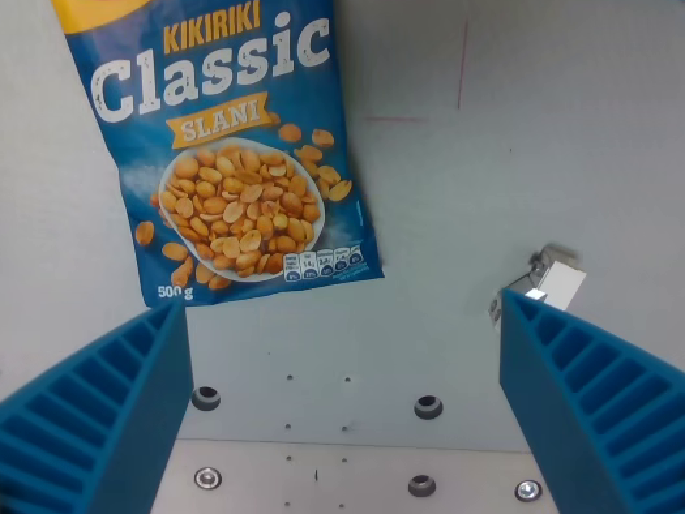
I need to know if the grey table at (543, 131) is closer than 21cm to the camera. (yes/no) no
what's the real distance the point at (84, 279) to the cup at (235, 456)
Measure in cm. I can't see the cup here.
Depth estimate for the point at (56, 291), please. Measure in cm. around 45.8cm
